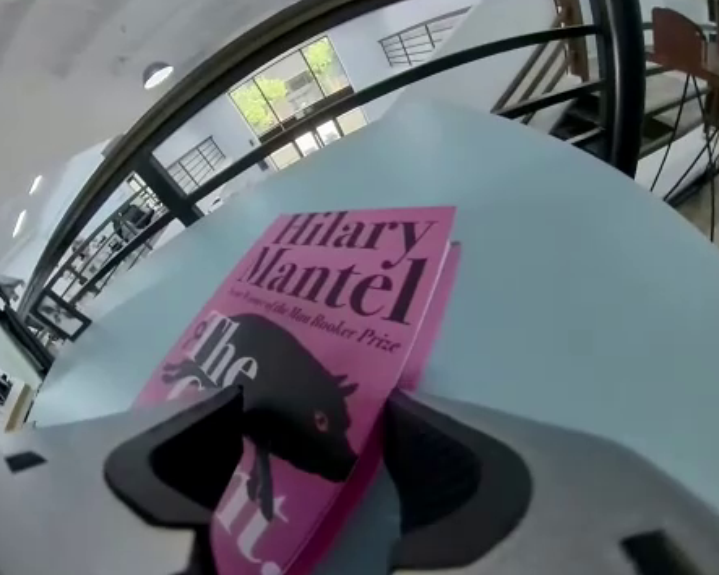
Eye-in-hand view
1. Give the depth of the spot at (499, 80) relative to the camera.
approx. 154.9 cm
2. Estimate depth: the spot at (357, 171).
approx. 29.7 cm
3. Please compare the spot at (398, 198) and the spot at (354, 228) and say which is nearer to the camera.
the spot at (354, 228)
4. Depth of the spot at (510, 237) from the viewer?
approx. 15.5 cm
